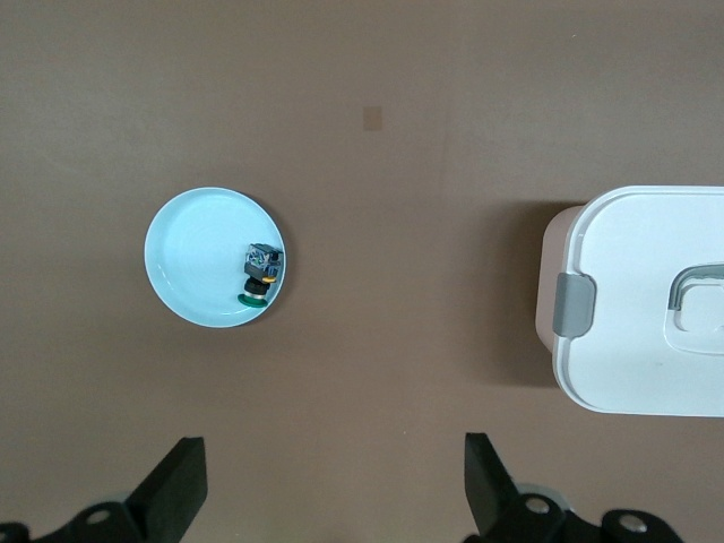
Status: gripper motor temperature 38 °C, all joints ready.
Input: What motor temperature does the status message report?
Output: 38 °C
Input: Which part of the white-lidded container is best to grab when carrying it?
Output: The grey handle on top
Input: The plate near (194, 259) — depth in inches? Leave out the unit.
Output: 23
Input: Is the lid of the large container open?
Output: No, it's closed
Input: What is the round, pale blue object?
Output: It is a plate.
